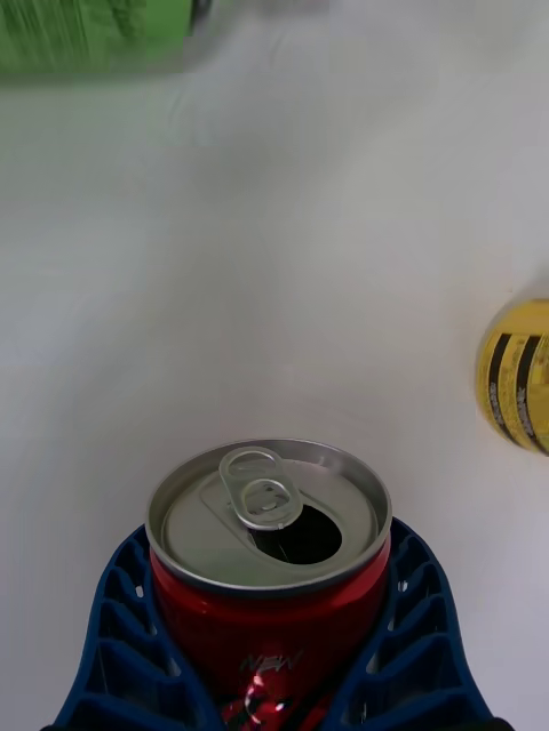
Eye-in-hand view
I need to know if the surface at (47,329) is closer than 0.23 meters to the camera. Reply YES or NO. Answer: YES.
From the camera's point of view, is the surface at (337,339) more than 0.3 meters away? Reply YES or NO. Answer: NO.
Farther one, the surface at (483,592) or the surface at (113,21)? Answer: The surface at (483,592).
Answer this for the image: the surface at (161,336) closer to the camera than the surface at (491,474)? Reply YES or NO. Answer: YES.
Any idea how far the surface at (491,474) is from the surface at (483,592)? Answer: 0.053 meters.
